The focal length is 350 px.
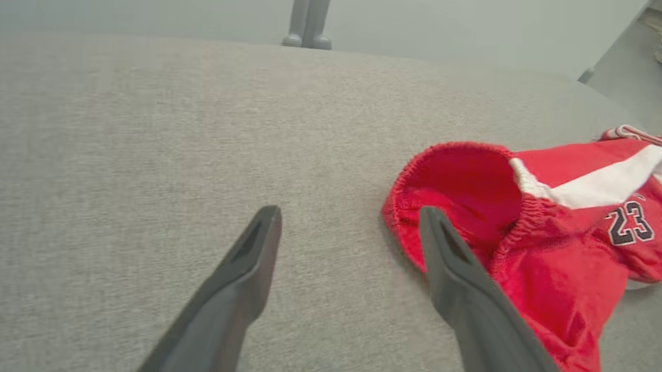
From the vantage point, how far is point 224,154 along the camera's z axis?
0.25 m

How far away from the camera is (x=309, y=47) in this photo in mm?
726

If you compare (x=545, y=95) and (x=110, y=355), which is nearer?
(x=110, y=355)

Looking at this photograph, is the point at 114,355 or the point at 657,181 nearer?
the point at 114,355

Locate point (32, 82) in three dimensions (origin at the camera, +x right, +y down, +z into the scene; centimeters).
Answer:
(-22.3, -7.7, 25.8)

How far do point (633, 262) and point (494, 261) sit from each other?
0.14 metres

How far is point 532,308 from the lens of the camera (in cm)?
21.0

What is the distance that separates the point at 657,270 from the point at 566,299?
0.351 ft

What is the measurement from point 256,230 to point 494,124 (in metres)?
0.35

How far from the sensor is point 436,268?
0.288 feet

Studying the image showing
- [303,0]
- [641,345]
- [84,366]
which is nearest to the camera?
[84,366]

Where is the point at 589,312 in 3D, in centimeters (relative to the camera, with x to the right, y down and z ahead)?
(16.0, 7.8, 20.2)

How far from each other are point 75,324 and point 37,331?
0.61 inches

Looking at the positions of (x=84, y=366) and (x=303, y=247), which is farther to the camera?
(x=303, y=247)

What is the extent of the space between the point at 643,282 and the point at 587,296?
0.09 m

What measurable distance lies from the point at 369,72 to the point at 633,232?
0.29 metres

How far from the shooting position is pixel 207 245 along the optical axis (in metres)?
0.20

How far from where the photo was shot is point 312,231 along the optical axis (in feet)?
0.73

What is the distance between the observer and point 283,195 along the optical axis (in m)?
0.24

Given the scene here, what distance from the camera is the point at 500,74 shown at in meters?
0.50

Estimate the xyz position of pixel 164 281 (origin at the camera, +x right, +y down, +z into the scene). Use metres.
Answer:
(-0.088, 0.050, 0.183)

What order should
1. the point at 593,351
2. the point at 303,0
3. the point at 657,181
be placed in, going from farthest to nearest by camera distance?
the point at 303,0 → the point at 657,181 → the point at 593,351

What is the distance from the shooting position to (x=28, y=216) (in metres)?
0.19
